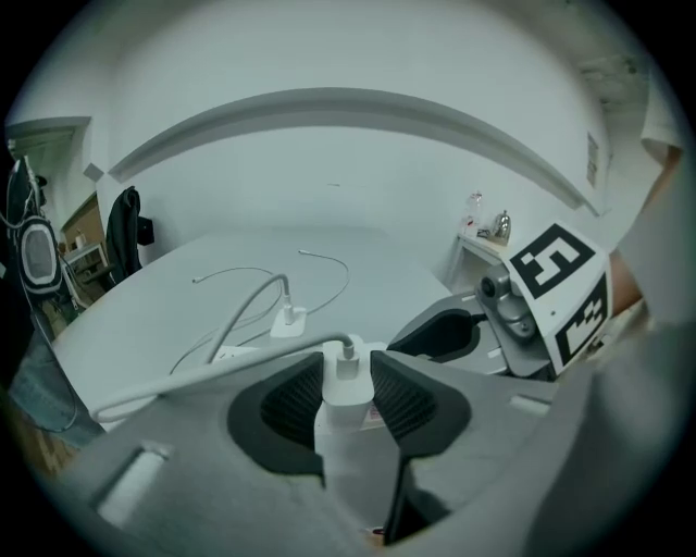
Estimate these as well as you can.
Which has the lower depth value, point column 446, row 163 or point column 388, row 307?
Answer:
point column 388, row 307
the camera and point column 245, row 261 more than 880 mm apart?
Answer:
nope
Checking: how far is point column 380, row 424 from my camera right now? Give it in mm.
Answer:
124
Depth to point column 363, row 395, please. Give it in mm.
Answer:
90
What's nearer the camera in this picture, point column 388, row 279 or point column 219, row 163?
Answer:
point column 388, row 279
Distance, point column 388, row 279 to point column 219, row 163? Give it in mm.
Answer:
1309
